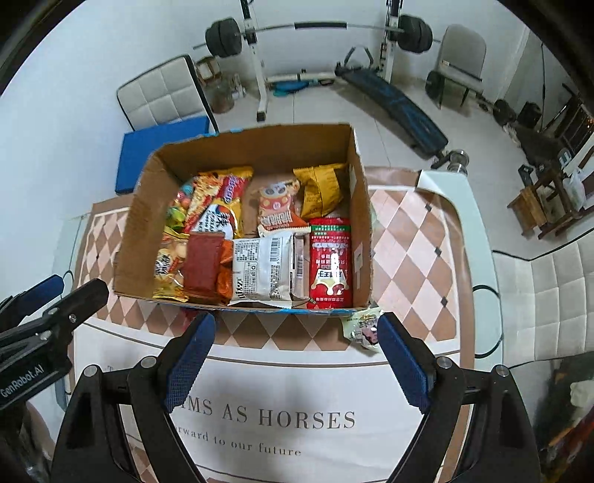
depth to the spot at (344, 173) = 331 millimeters
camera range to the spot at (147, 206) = 321 millimeters
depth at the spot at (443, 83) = 1166 millimeters
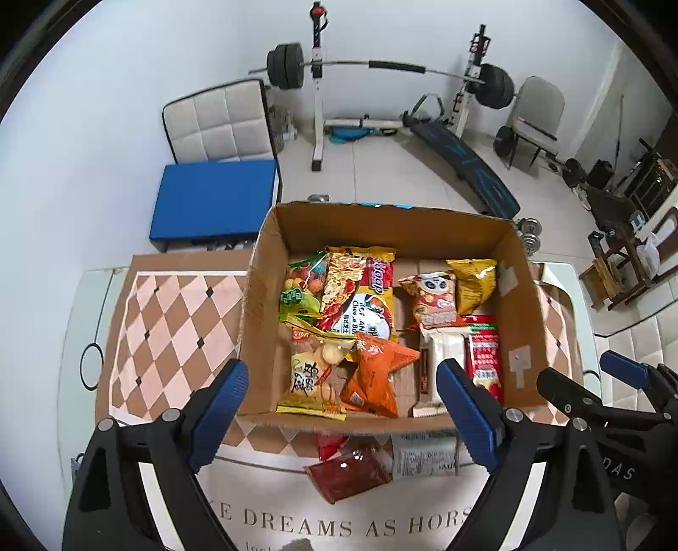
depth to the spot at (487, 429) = 66 millimeters
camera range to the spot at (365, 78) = 1366 millimeters
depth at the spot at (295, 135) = 1798 millimeters
